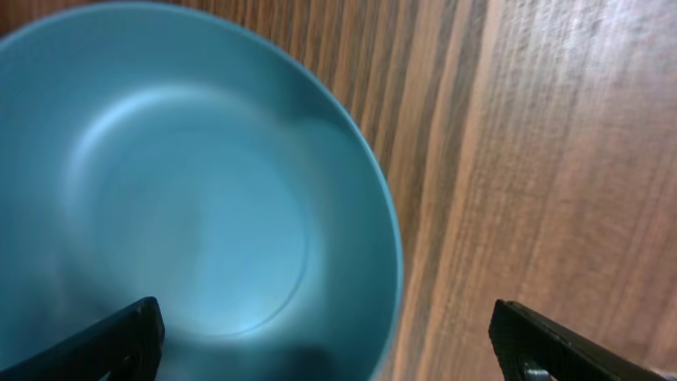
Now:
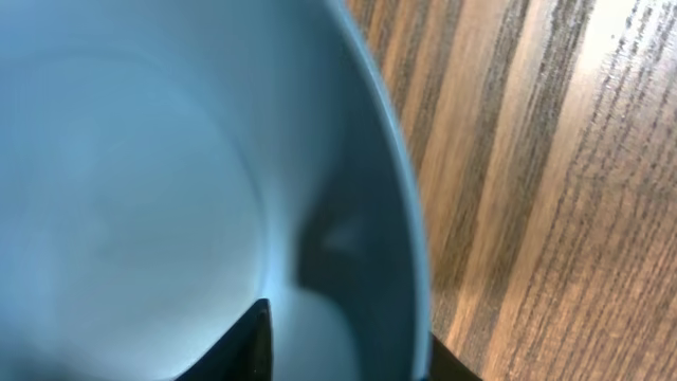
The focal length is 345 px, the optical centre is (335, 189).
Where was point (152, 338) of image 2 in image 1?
[222, 303]
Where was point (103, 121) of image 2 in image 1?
[188, 166]
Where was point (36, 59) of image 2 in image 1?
[146, 131]
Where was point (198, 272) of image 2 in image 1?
[252, 258]
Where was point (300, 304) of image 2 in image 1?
[318, 273]
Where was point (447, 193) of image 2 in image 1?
[402, 198]
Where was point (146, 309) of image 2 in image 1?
[218, 285]
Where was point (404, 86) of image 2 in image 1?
[373, 139]
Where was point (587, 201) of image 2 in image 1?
[480, 198]
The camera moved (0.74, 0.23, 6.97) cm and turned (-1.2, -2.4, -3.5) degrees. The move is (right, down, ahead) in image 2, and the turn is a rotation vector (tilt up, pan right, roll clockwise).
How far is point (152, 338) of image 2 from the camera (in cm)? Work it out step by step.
Match in image 1: (222, 303)
Lens distortion: small
With the camera's turn undone = (222, 303) rotated by (1.2, 2.4, 3.5) degrees = (232, 287)
Shift in x = 232 − 152 = 80 px
Pixels from centre = 232 − 335 = -103 px
Depth = (focal length × move right − pixels from centre × move ahead) ÷ shift = (345 × 0.74 − (-103) × 6.97) ÷ 80 = (255.3 − (-717.91)) ÷ 80 = 973.21 ÷ 80 = 12.2 cm
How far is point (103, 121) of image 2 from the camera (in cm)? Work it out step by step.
Match in image 1: (188, 166)
Lens distortion: small
With the camera's turn undone = (188, 166) rotated by (1.2, 2.4, 3.5) degrees = (206, 151)
Shift in x = 206 − 103 = 103 px
Pixels from centre = 206 − 335 = -129 px
Depth = (focal length × move right − pixels from centre × move ahead) ÷ shift = (345 × 0.74 − (-129) × 6.97) ÷ 103 = (255.3 − (-899.13)) ÷ 103 = 1154.43 ÷ 103 = 11.2 cm
